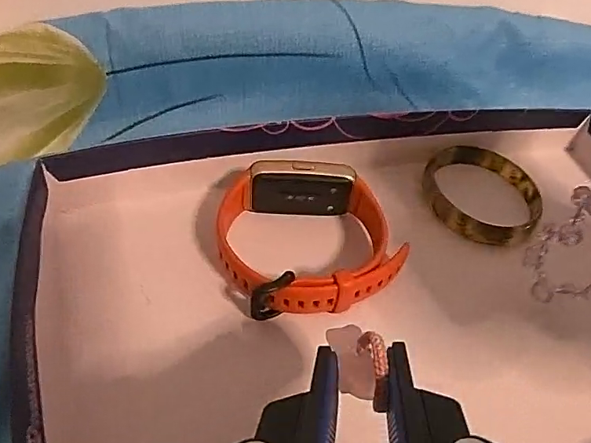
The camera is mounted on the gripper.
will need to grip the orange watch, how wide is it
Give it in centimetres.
6.6 centimeters
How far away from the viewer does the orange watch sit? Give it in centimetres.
19.2 centimeters
